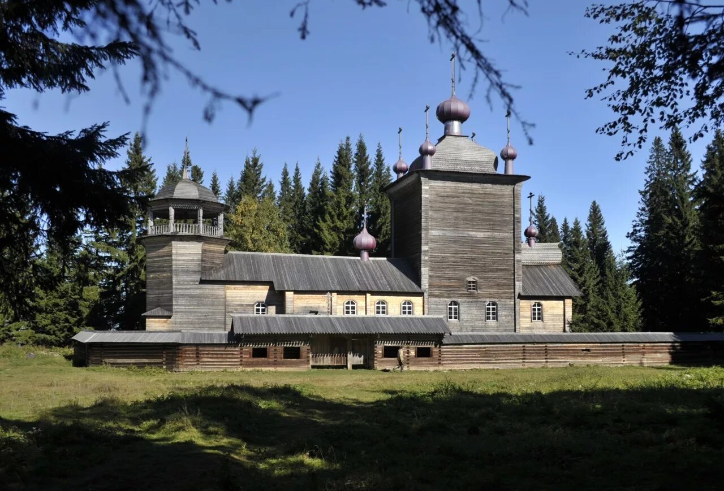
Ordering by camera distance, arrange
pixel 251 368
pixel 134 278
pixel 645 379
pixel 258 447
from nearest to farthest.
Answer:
pixel 258 447 < pixel 645 379 < pixel 251 368 < pixel 134 278

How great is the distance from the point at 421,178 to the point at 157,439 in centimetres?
2801

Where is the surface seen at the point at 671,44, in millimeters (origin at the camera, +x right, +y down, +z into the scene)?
(3059, -1984, 6480)

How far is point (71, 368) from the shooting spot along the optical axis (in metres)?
32.4

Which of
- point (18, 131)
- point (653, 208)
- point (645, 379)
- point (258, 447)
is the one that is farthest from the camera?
point (653, 208)

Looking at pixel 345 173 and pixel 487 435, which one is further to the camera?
pixel 345 173

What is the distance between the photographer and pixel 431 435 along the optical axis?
14.4m

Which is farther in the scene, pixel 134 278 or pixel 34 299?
pixel 134 278

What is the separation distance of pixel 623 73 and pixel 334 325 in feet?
87.5

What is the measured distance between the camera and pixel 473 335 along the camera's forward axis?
1460 inches

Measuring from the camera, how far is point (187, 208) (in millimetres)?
36844

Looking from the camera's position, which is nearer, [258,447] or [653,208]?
[258,447]

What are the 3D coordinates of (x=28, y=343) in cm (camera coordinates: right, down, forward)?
(-2262, 664, 4450)

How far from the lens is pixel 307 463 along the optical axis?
1195cm

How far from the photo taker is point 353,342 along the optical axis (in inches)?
1442

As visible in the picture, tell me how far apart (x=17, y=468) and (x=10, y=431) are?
3131 mm

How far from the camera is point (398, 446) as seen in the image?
13.3 meters

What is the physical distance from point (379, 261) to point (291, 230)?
3620 cm

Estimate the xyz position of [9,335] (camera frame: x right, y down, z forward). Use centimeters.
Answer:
(-2485, 638, 4622)

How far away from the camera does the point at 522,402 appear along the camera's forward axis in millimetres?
18812

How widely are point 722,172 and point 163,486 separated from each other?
48.7 metres

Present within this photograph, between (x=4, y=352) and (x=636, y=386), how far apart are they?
3415 centimetres

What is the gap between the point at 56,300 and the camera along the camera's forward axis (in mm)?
44969
